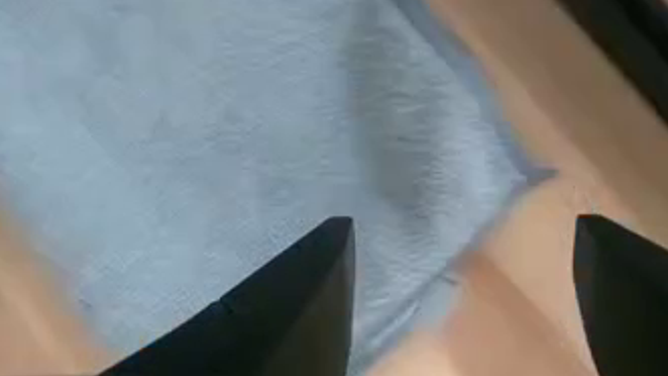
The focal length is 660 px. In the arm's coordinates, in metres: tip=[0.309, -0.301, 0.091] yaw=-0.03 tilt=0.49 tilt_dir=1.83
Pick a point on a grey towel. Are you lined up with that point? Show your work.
Grey towel: pixel (192, 91)
Spot straight below the gripper: (486, 225)
Offset right in the image ≈ -0.098 m
Offset up in the image ≈ 0.044 m
Image right, in the arm's axes = (cos(yaw), sin(yaw)) = (cos(-0.03), sin(-0.03)) = (1.000, -0.030)
Image up, in the arm's axes = (-sin(yaw), cos(yaw)) = (0.030, 1.000)
Move = offset right · image right + offset up · image up = -0.098 · (1.000, -0.030) + 0.044 · (0.030, 1.000) = (-0.097, 0.047) m
New position = tip + move = (0.309, -0.301) + (-0.097, 0.047) = (0.212, -0.254) m
Distance to move = √((-0.097)² + 0.047²) = 0.108 m
Lined up (within 0.02 m)? 0.108 ≥ 0.02, so no
